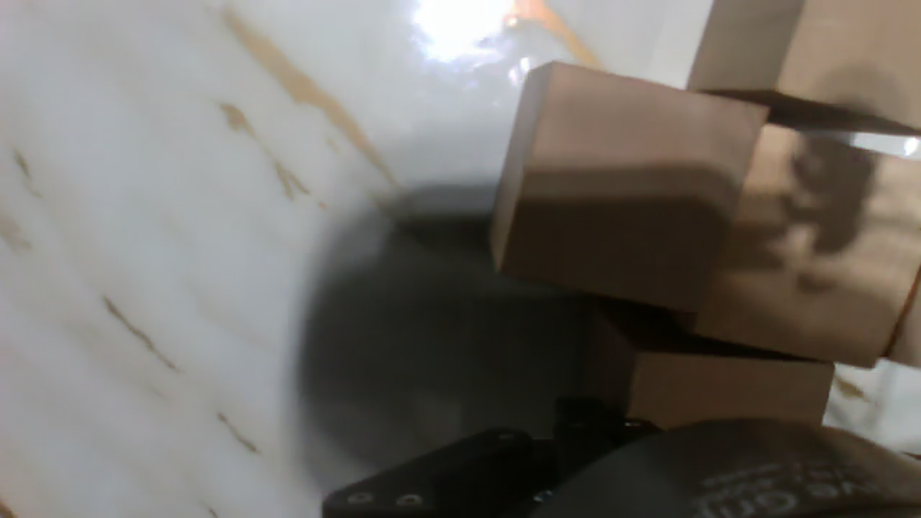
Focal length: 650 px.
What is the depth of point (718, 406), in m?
0.181
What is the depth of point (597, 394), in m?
0.206
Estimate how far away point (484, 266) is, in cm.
24.0
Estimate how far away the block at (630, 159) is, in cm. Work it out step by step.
Physical size ≈ 5.7 cm
Edge pixels: (602, 293), (647, 82)
Apparent size = √((647 − 602)² + (293 − 82)²) = 216 px
Depth = focal length × physical size / apparent size = 650 × 5.7 / 216 = 17.2 cm
